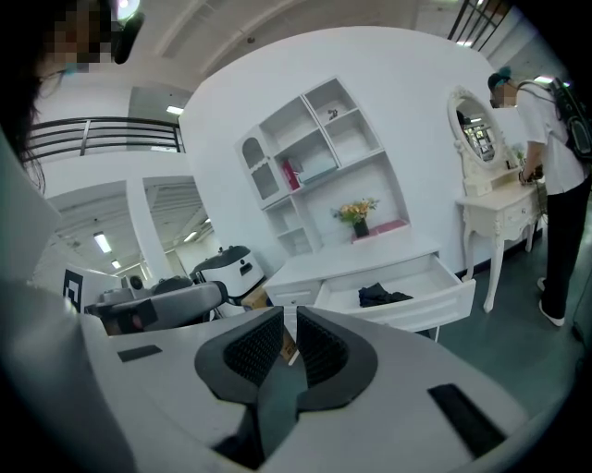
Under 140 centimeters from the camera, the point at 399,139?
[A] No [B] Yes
B

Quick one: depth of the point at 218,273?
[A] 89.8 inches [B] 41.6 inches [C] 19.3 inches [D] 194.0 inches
B

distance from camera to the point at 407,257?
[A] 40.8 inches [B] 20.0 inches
B

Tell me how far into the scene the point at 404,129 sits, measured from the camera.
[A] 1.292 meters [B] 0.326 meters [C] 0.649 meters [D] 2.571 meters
C

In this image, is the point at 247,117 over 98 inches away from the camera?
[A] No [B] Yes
A

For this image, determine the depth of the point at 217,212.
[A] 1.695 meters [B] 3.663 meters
A

